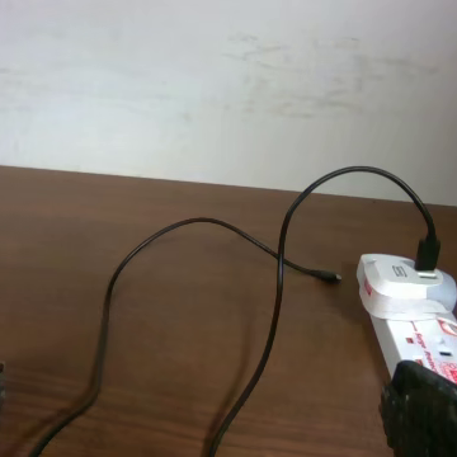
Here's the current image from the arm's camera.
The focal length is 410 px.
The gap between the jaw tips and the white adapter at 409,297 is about 292mm.
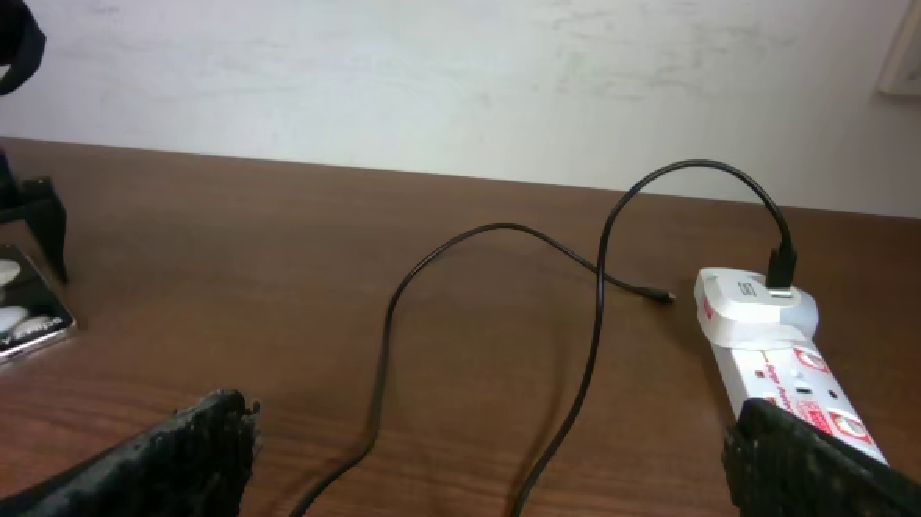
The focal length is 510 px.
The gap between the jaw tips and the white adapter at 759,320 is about 292mm.
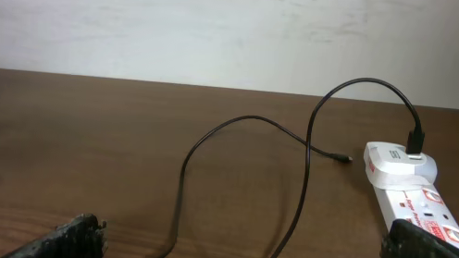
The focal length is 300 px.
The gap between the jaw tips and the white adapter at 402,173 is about 292mm.
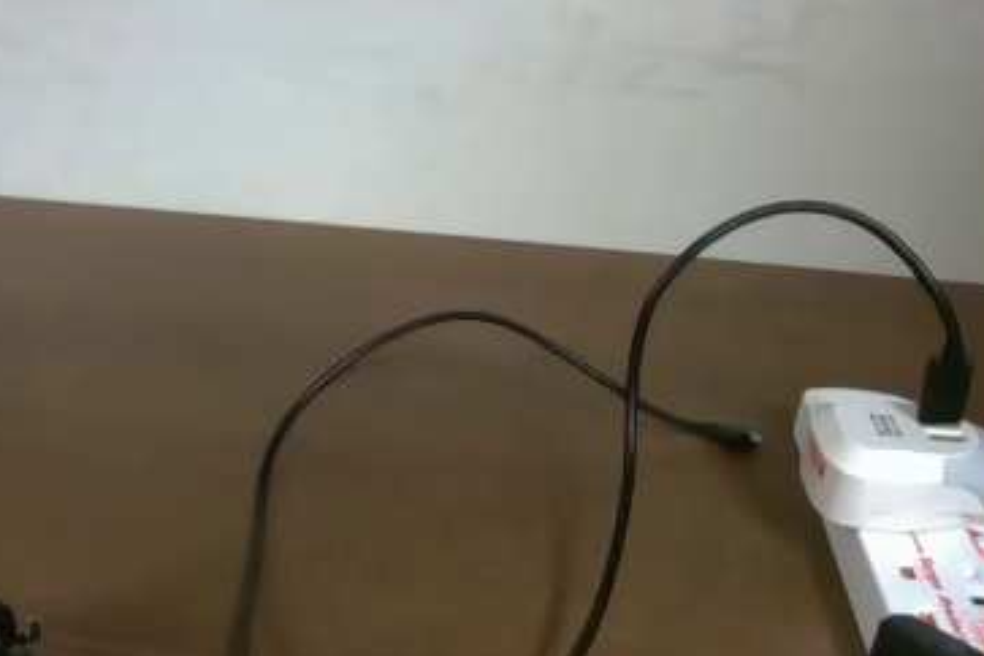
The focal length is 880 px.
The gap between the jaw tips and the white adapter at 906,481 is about 292mm.
